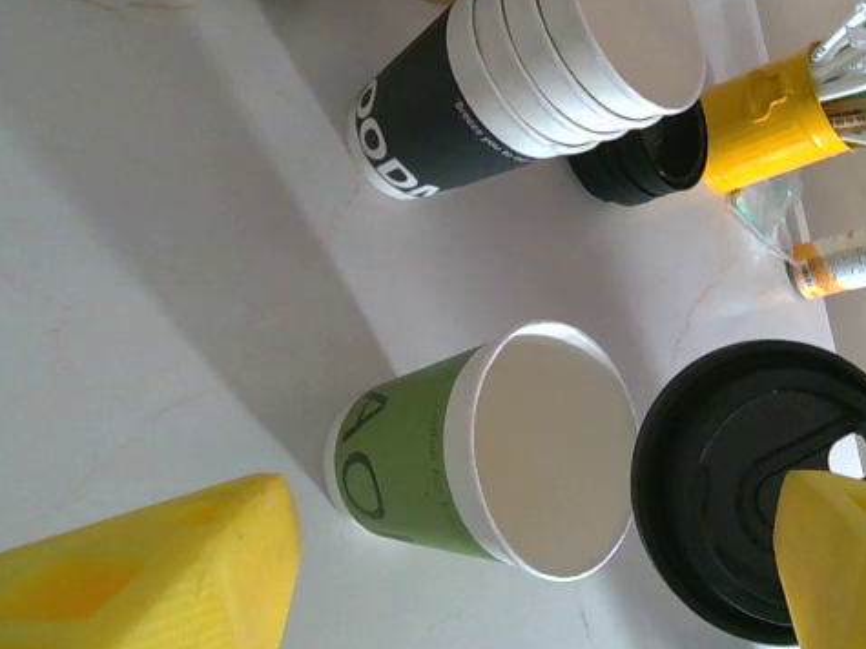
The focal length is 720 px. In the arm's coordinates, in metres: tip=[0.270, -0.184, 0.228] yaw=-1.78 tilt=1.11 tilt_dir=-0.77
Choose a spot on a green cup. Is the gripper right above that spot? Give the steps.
Green cup: pixel (418, 467)
Spot straight below the gripper: (59, 540)
Error right in the picture ≈ 0.082 m
Error up in the picture ≈ 0.023 m
Picture right, in the arm's axes = (cos(yaw), sin(yaw)) = (cos(-1.78), sin(-1.78)) = (-0.208, -0.978)
Picture up, in the arm's axes = (-sin(yaw), cos(yaw)) = (0.978, -0.208)
Move = error right · picture right + error up · picture up = 0.082 · (-0.208, -0.978) + 0.023 · (0.978, -0.208) = (0.005, -0.085) m
Goal = tip + move = (0.270, -0.184) + (0.005, -0.085) = (0.275, -0.269) m
Distance to move = √(0.005² + (-0.085)²) = 0.085 m
Lined up (within 0.02 m)? 0.085 ≥ 0.02, so no
